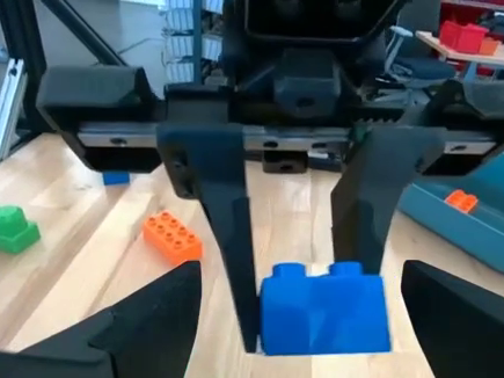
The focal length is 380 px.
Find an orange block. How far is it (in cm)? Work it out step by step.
Position in the image: (167, 235)
Edges: (161, 252), (184, 226)
Apparent size = √((184 − 161)² + (252 − 226)²) = 35 px
Actual size ≈ 3.4 cm
Distance from the camera = focal length × actual size ÷ apparent size = 380 × 3.4 ÷ 35 = 36.9 cm
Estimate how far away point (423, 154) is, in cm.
13.2
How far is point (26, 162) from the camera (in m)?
0.499
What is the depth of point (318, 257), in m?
0.399
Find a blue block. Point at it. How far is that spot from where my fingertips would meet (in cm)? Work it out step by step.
Where the fingertips would meet: at (302, 275), depth ≈ 10.9 cm
Blue block: at (324, 313), depth ≈ 10.7 cm
Ahead = object depth − fingertip depth = 10.7 − 10.9 = -0.2 cm
Right of the fingertips ≈ 0.6 cm
Down from the fingertips ≈ 1.1 cm
Total distance = √(ahead² + right² + down²) = √((-0.2)² + 0.6² + 1.1²) = 1.3 cm
